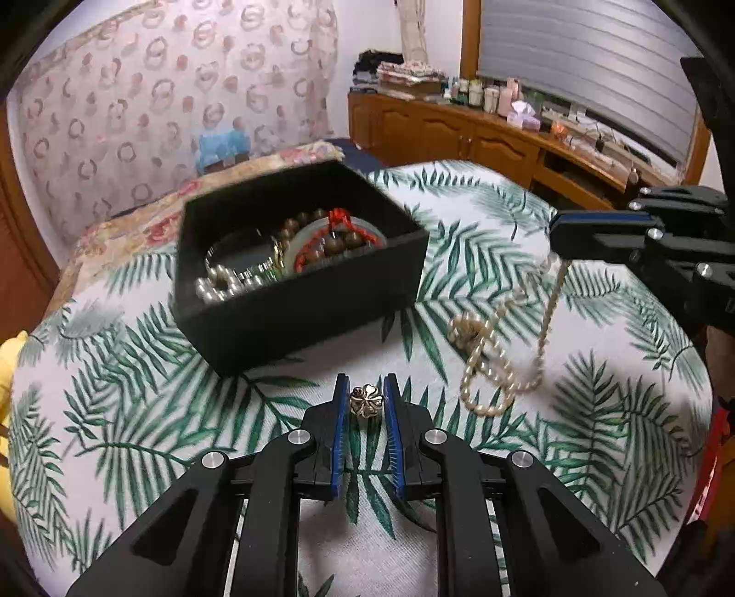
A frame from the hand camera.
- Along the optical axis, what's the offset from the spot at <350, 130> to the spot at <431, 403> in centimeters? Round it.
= -176
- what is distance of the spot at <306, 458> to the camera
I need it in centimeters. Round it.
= 7
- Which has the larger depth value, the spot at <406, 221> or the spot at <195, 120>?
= spot at <195, 120>
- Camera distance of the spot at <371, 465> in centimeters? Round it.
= 12
